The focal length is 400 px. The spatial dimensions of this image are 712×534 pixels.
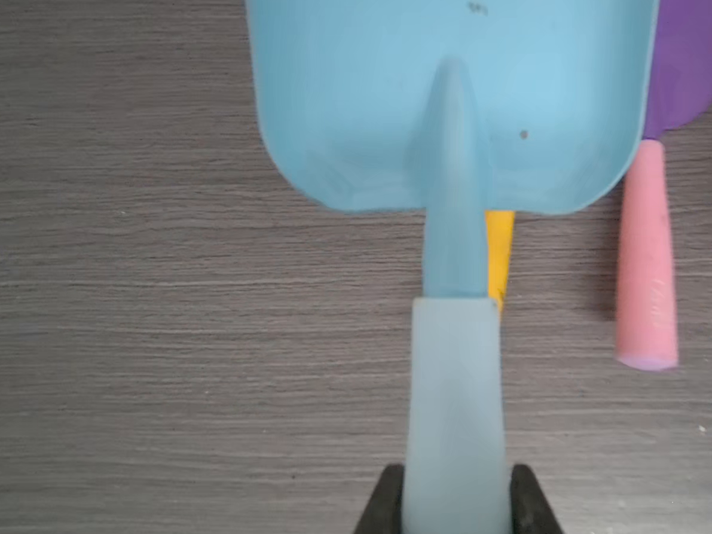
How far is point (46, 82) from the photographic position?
273 millimetres

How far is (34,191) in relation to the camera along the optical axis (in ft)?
0.893

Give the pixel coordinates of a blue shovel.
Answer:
[451,75]

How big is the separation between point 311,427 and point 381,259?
9.1 centimetres

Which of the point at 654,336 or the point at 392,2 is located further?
the point at 654,336

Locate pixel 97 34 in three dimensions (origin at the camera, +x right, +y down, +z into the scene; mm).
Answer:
(-139, -122, 266)

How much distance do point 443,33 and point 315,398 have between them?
0.586 ft

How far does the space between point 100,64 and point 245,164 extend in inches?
3.95

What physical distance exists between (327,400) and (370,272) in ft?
0.221

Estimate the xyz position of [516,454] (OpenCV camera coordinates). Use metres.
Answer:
(0.083, 0.091, 0.193)

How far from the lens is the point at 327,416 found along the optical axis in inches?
8.67

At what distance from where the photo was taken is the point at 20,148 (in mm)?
276

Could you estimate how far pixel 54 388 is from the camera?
0.263 m

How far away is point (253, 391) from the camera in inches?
9.13

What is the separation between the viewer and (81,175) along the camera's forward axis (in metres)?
0.265

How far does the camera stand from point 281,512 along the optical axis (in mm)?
224

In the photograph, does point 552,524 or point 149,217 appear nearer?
point 552,524
